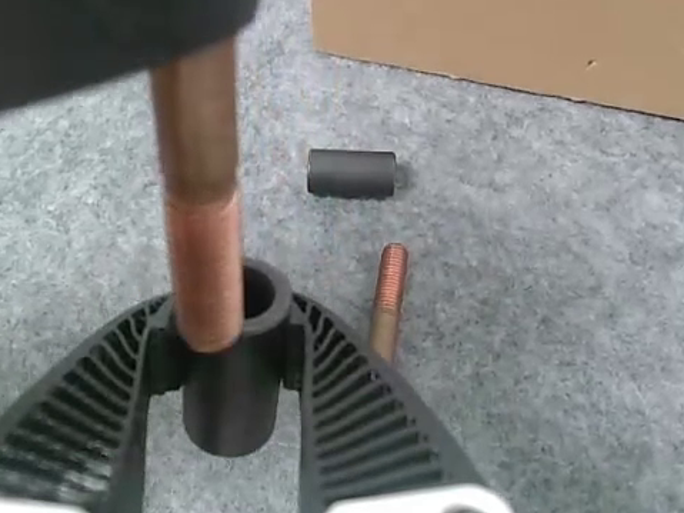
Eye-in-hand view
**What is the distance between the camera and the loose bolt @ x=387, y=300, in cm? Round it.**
23 centimetres.

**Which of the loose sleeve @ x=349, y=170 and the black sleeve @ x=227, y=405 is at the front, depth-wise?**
The black sleeve.

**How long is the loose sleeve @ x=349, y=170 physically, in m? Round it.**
0.03 metres.

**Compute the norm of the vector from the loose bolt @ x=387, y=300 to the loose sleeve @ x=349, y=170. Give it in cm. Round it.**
5 centimetres.

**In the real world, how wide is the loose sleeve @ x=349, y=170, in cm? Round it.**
2 centimetres.

